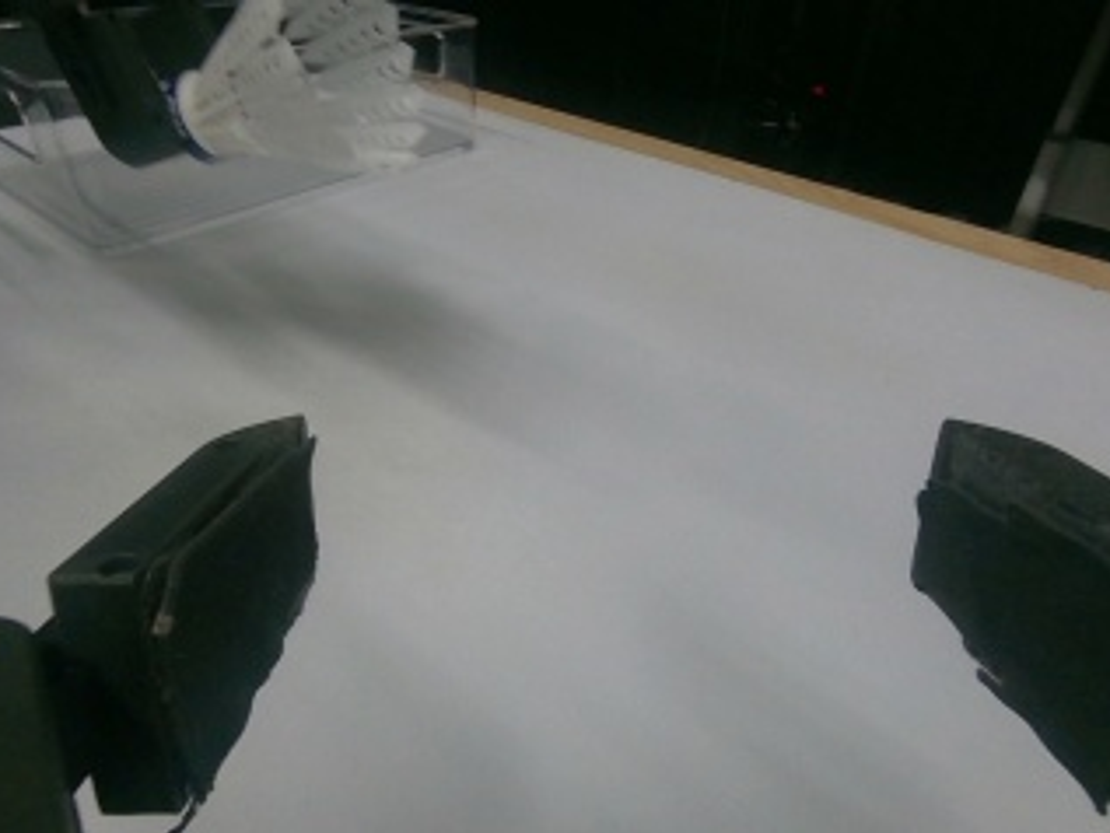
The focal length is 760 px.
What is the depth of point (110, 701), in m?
0.062
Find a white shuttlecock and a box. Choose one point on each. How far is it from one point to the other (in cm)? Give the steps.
White shuttlecock: pixel (299, 96), depth: about 20.4 cm
Box: pixel (120, 204), depth: about 35.6 cm
Offset across the image: about 13.2 cm
Depth offset = 35.6 - 20.4 = 15.2 cm
Straight-line distance = sqrt(offset across the image^2 + depth offset^2) = sqrt(13.2^2 + 15.2^2) = 20.1 cm
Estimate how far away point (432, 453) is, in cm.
25.0
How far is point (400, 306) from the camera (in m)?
0.329
